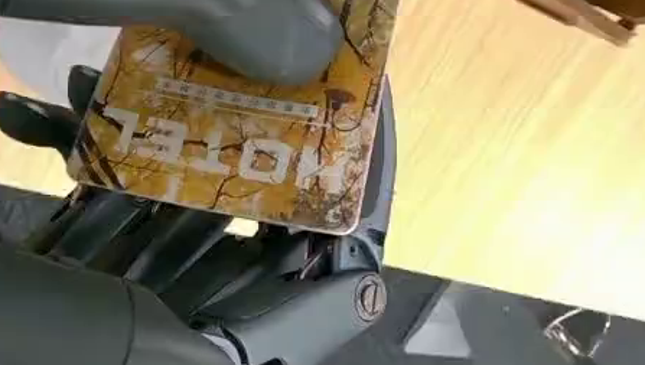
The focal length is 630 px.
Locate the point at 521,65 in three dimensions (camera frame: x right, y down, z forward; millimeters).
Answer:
(100, -59, 310)

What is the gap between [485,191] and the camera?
347 mm

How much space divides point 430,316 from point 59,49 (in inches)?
57.07

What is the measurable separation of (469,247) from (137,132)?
27.6 centimetres

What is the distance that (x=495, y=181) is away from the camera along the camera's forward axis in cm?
34.5

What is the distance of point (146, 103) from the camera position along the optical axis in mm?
126

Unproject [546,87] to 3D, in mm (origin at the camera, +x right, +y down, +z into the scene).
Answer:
(117, -50, 323)

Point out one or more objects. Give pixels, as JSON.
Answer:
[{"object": "card", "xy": [221, 129]}]

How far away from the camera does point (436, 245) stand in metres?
0.356

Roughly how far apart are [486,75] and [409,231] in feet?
0.307

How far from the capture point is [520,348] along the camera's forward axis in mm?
1465

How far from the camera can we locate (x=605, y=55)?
0.328 metres

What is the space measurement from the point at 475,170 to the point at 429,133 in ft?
0.141

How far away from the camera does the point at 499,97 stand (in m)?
0.315

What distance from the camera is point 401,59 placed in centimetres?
28.2
